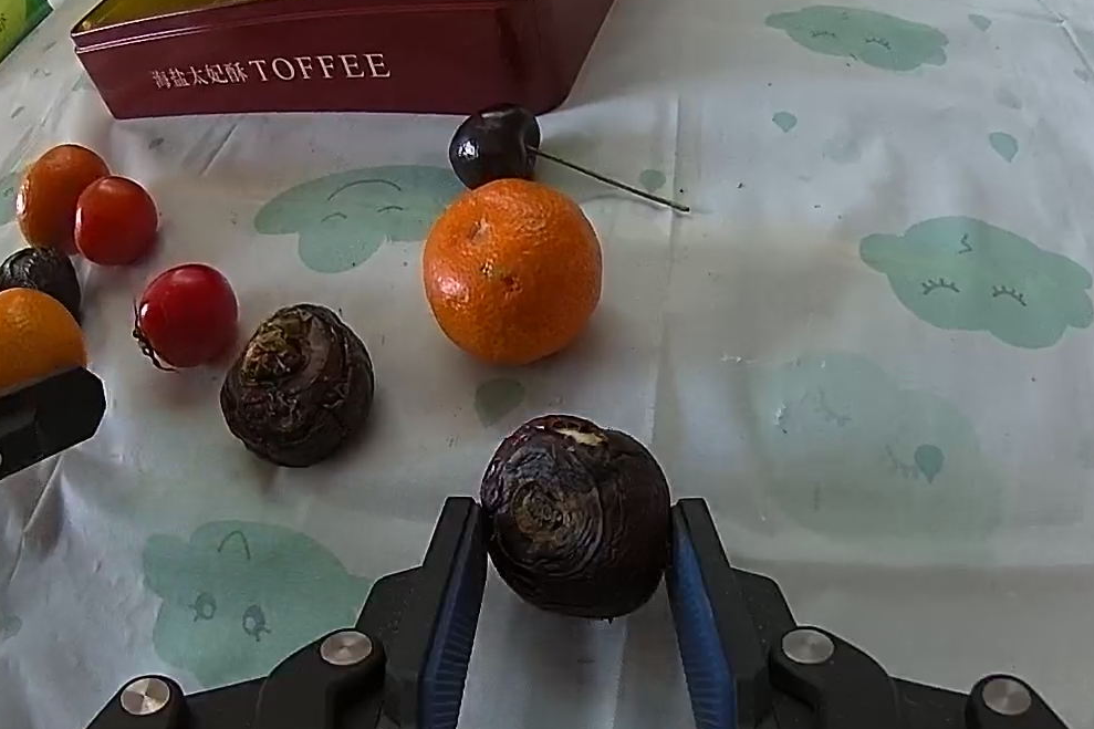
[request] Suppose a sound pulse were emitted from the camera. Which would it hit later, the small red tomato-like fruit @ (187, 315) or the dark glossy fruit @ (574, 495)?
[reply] the small red tomato-like fruit
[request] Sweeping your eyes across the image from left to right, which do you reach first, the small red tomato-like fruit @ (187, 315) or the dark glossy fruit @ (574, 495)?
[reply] the small red tomato-like fruit
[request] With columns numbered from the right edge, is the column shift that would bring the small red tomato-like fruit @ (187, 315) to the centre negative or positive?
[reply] negative
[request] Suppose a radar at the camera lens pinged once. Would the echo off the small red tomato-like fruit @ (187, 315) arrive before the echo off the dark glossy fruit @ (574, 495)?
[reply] no
